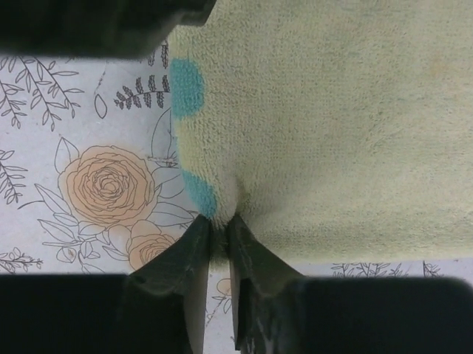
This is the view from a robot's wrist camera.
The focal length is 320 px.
Which way must you shift to be aligned with the towel located at (351, 105): left or right?
right
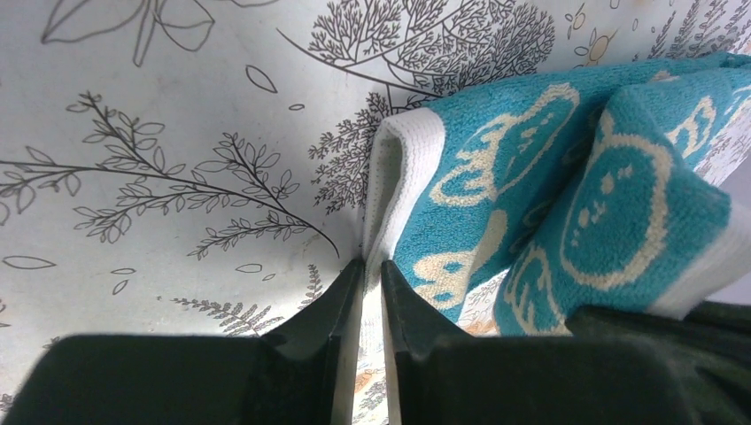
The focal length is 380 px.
Which way must you shift to be aligned with the towel located at (478, 157): left or right?
right
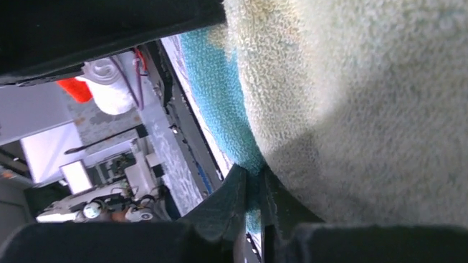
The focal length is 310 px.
Which way must you shift to be aligned with the towel located at (393, 46): left or right?
right
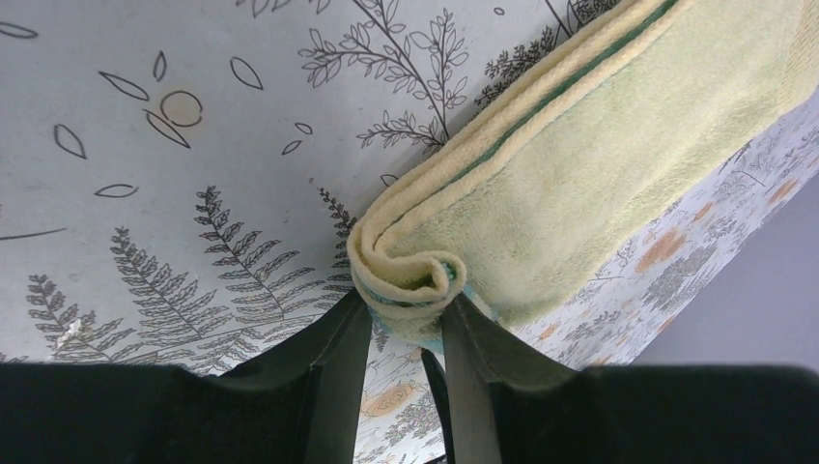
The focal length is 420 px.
Which way must you shift to be aligned with the towel located at (498, 224): left or right?
right
